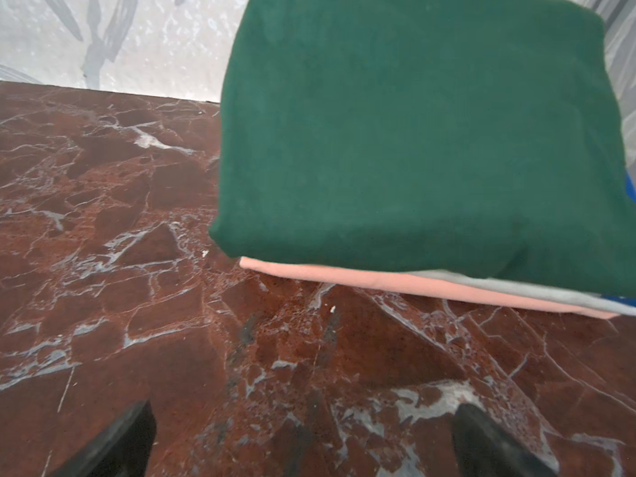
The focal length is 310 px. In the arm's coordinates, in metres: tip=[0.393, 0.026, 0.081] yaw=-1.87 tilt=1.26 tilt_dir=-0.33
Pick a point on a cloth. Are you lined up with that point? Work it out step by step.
Cloth: pixel (423, 140)
Where the gripper would land if lowered vertically: (283, 473)
Error right in the picture: about 0.069 m
Error up in the picture: about 0.124 m
Picture right, in the arm's axes = (cos(yaw), sin(yaw)) = (cos(-1.87), sin(-1.87)) = (-0.295, -0.956)
Picture up, in the arm's axes = (-sin(yaw), cos(yaw)) = (0.956, -0.295)
Move = error right * picture right + error up * picture up = 0.069 * (-0.295, -0.956) + 0.124 * (0.956, -0.295) = (0.098, -0.103) m
Target = tip + move = (0.393, 0.026) + (0.098, -0.103) = (0.491, -0.077) m
Length of the move = sqrt(0.098^2 + (-0.103)^2) = 0.142 m
Lined up (within 0.02 m)? 0.142 >= 0.02, so no
